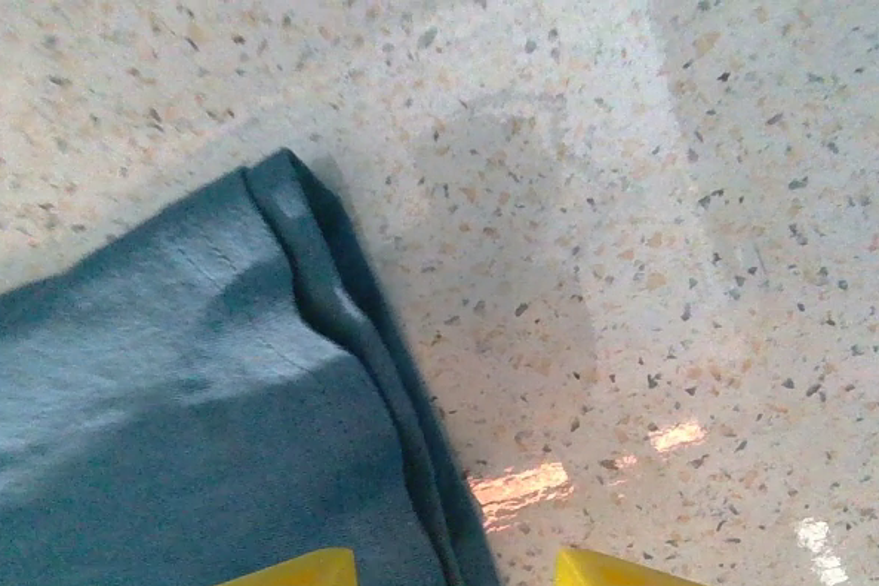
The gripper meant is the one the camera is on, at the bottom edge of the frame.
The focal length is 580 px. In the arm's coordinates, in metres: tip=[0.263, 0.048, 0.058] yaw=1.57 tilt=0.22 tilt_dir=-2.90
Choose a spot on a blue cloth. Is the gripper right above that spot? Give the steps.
Blue cloth: pixel (200, 407)
Spot straight below the gripper: (463, 454)
Offset right in the picture ~ -0.063 m
Offset up in the picture ~ 0.013 m
Picture right, in the arm's axes = (cos(yaw), sin(yaw)) = (cos(1.57), sin(1.57)) = (0.001, 1.000)
Picture up, in the arm's axes = (-sin(yaw), cos(yaw)) = (-1.000, 0.001)
Move = offset right * picture right + offset up * picture up = -0.063 * (0.001, 1.000) + 0.013 * (-1.000, 0.001) = (-0.013, -0.063) m
Target = tip + move = (0.263, 0.048) + (-0.013, -0.063) = (0.250, -0.015) m
Distance to move = sqrt((-0.013)**2 + (-0.063)**2) = 0.064 m
Lined up (within 0.02 m)? 0.064 >= 0.02, so no
